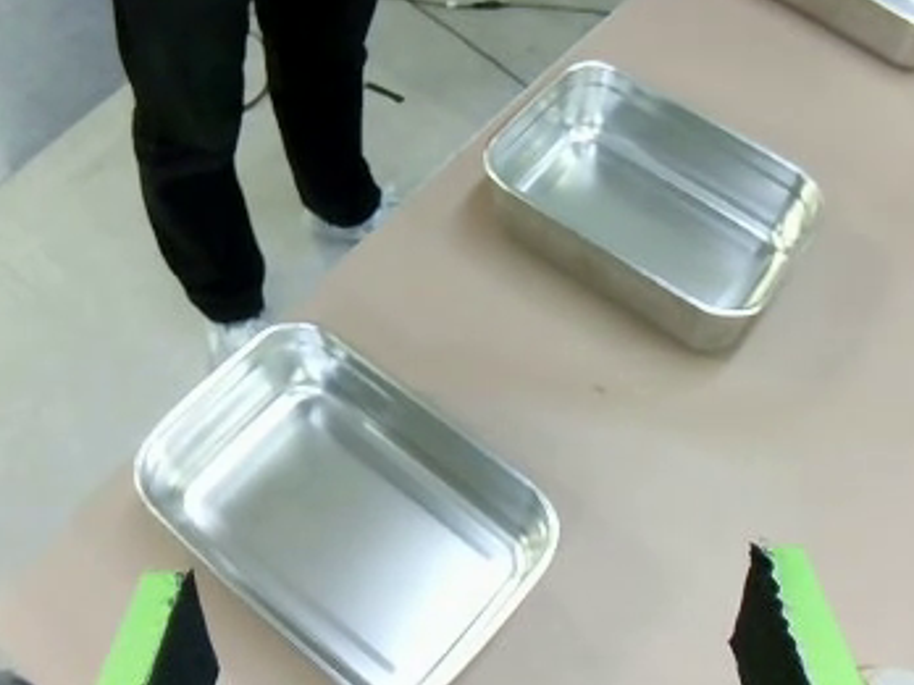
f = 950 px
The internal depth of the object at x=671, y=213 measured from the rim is 1.9 inches.
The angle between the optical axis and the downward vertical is 30°.
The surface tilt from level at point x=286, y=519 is 0°.
